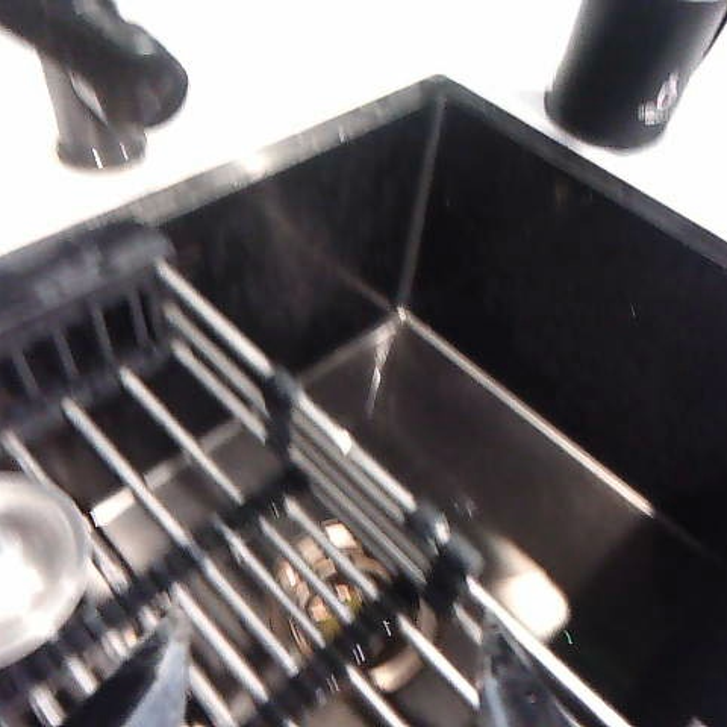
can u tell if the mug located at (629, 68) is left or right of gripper right
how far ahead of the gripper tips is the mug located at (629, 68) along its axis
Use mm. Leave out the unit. 390
